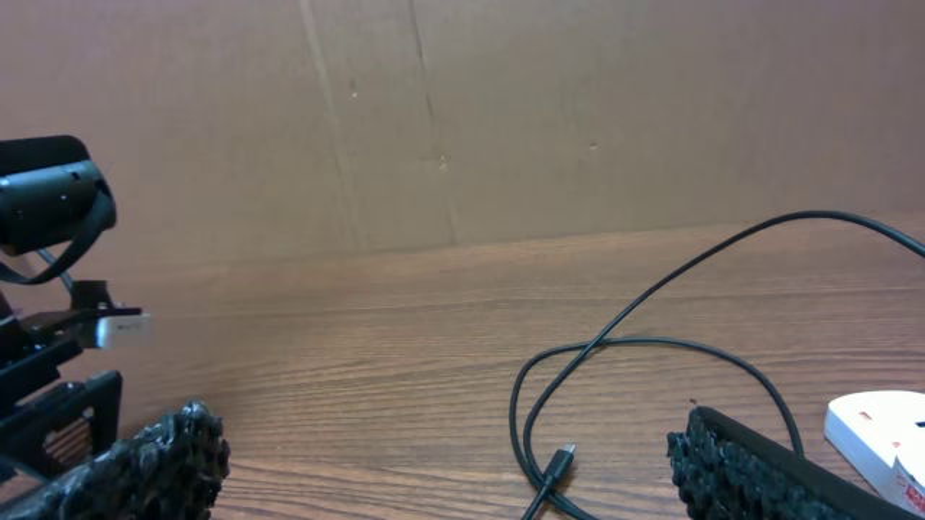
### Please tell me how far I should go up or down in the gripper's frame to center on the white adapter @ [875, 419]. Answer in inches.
4.8 down

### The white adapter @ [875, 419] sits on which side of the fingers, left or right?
right

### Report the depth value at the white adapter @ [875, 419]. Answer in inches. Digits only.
10.4

